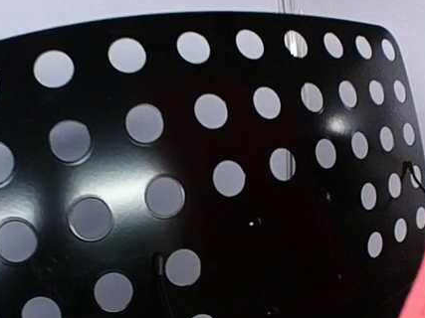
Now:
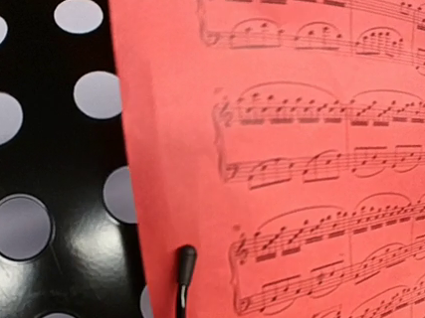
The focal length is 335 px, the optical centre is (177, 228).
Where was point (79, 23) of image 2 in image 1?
[127, 63]
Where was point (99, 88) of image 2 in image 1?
[143, 119]
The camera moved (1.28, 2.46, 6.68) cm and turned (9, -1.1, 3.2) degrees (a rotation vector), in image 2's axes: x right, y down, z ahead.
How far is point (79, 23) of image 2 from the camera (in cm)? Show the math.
Match in image 1: (127, 63)
Lens distortion: too large to triangulate
Depth ≈ 12.3 cm
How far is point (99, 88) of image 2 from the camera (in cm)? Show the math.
Match in image 1: (143, 119)
Lens distortion: too large to triangulate
Depth ≈ 12.4 cm
